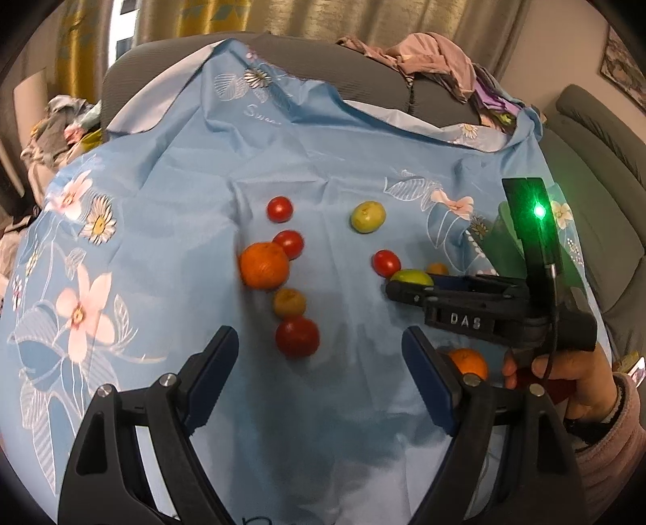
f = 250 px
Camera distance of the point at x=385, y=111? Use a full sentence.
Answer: The range from the camera to the point at x=385, y=111 is 49.6 cm.
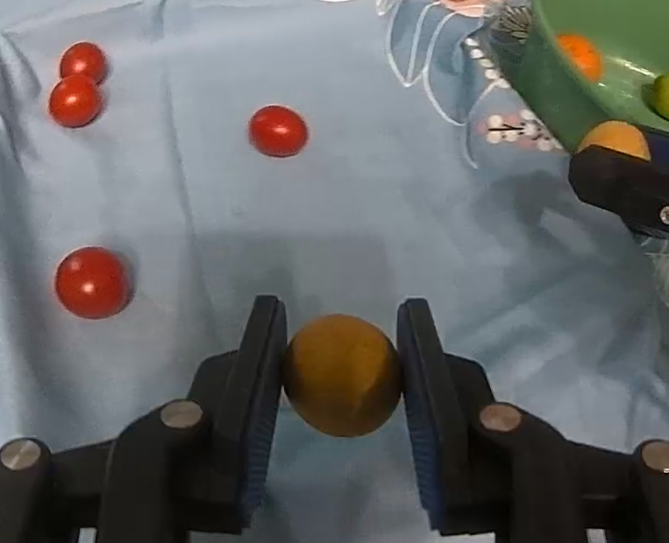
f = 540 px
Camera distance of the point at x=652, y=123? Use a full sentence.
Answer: The range from the camera to the point at x=652, y=123 is 33.2 cm.
